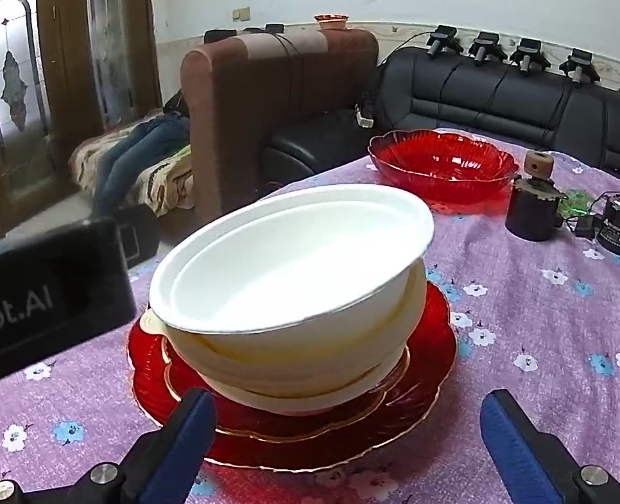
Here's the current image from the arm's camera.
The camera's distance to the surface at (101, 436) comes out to 0.21 m.
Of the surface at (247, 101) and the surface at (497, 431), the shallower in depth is the surface at (497, 431).
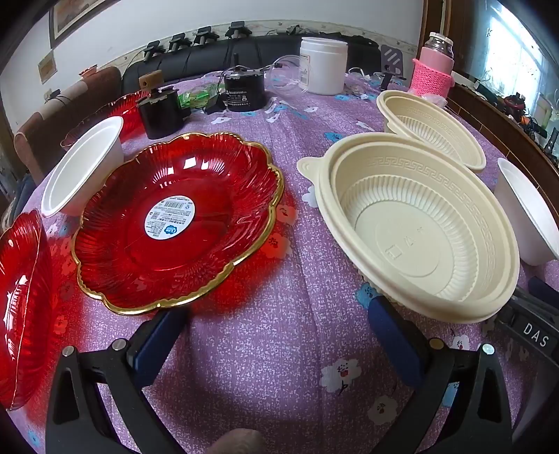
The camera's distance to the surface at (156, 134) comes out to 0.23 m.
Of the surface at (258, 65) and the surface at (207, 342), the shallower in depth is the surface at (207, 342).
